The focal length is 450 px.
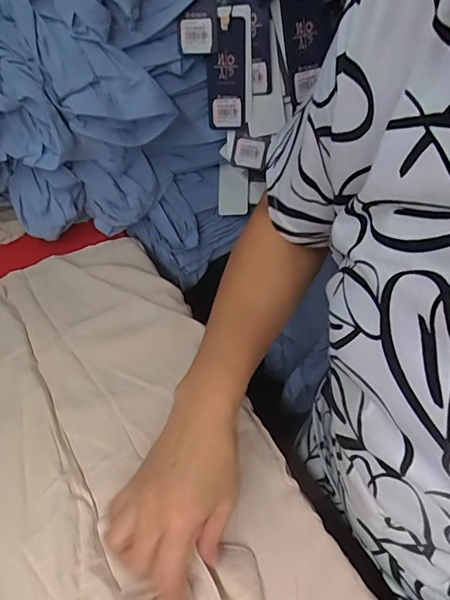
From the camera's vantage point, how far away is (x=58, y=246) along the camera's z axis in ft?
1.967

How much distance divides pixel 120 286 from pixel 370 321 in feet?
1.199

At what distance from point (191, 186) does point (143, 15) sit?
0.235 meters

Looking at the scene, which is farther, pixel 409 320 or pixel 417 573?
pixel 417 573

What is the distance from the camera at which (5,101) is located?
46.9 centimetres

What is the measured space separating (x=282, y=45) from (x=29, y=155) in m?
0.307

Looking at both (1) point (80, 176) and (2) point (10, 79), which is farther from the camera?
(1) point (80, 176)

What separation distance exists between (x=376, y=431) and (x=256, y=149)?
1.304 ft

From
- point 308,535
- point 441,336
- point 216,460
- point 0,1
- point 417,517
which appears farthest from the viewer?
point 0,1

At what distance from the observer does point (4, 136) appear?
0.488 meters

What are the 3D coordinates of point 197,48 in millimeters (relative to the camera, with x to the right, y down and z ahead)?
(-31, -276, 513)

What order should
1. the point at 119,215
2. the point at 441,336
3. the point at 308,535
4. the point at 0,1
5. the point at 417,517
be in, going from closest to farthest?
the point at 441,336
the point at 417,517
the point at 308,535
the point at 0,1
the point at 119,215

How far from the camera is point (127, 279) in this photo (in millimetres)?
557

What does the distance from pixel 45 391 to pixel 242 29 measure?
438 millimetres

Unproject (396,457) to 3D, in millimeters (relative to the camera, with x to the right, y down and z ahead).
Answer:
(103, 95, 274)

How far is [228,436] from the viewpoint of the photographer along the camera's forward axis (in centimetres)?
32.1

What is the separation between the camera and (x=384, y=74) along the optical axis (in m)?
0.228

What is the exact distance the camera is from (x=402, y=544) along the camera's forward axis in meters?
0.316

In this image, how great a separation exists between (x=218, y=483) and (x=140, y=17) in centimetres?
46.5

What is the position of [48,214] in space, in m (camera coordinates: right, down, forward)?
(-0.218, -0.105, 0.557)

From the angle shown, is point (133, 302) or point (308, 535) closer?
point (308, 535)

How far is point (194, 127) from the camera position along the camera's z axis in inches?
24.26

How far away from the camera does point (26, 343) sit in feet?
1.588
